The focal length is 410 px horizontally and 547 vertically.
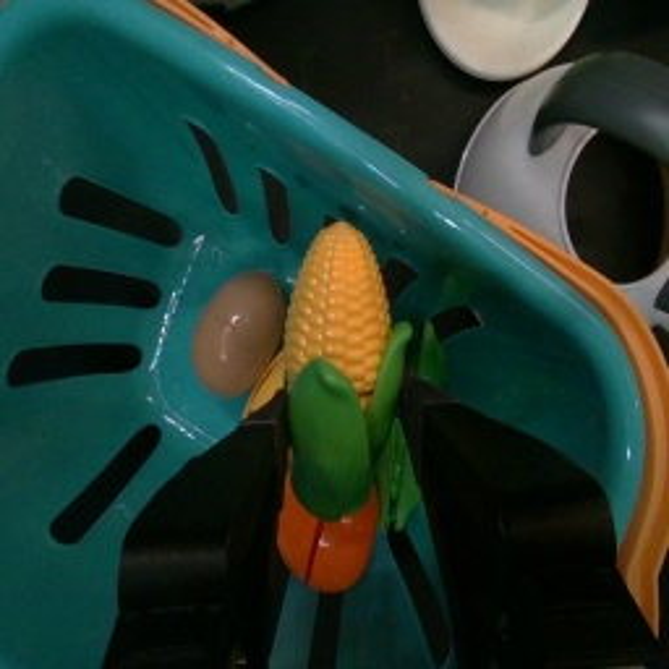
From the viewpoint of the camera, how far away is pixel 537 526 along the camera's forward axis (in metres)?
0.07

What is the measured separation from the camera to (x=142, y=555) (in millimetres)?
70

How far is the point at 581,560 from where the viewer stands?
72mm

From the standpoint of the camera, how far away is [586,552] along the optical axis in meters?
0.07

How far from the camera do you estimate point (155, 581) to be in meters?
0.07

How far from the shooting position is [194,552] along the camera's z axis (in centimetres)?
7.0

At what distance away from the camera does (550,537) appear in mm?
72

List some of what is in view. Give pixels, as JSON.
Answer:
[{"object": "small pale round toy", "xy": [241, 325]}, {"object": "blue basket", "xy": [158, 158]}, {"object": "corn", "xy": [341, 320]}]

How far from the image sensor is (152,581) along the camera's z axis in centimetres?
6.9
